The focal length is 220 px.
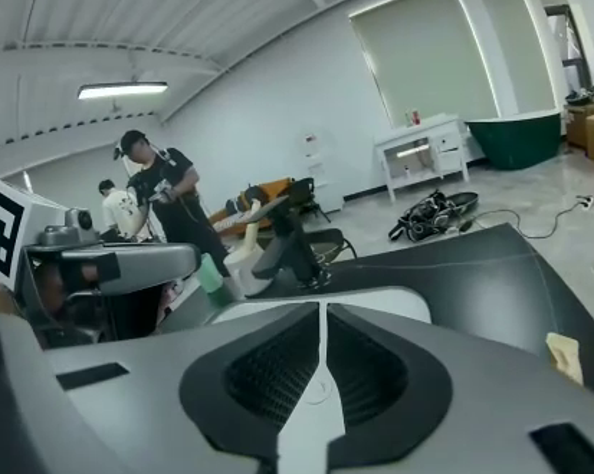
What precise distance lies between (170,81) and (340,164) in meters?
3.144

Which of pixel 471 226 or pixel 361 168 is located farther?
pixel 361 168

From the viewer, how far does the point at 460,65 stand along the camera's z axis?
5.927ft

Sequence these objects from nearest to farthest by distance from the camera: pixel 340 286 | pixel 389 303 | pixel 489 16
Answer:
pixel 389 303, pixel 340 286, pixel 489 16

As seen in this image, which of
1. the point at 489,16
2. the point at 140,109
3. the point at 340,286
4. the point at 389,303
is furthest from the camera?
the point at 140,109

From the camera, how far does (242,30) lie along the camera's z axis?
7.162 ft

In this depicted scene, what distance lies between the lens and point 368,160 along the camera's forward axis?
288.2cm

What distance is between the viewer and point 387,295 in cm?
34.5

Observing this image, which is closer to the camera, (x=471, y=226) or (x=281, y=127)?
(x=471, y=226)

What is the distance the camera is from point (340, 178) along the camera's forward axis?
316.9cm

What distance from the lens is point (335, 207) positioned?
123.09 inches

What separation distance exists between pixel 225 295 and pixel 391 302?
16.62 inches

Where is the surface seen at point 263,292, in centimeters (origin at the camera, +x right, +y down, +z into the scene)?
(-7.8, 13.0, 51.9)

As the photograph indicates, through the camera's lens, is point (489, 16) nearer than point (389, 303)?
No

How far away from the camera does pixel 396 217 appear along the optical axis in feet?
7.109

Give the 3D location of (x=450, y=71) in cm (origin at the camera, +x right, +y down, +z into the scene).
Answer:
(201.3, -214.2, 190.3)

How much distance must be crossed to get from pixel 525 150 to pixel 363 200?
2.206 meters

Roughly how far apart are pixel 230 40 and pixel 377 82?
87.69 inches

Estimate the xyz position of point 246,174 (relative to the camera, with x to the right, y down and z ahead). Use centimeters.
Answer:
(-90.6, -107.8, 372.2)

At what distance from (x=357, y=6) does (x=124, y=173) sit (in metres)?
4.759

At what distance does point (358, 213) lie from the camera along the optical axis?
8.871ft

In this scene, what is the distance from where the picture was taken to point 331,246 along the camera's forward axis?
135.6cm

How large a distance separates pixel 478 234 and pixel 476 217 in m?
1.614
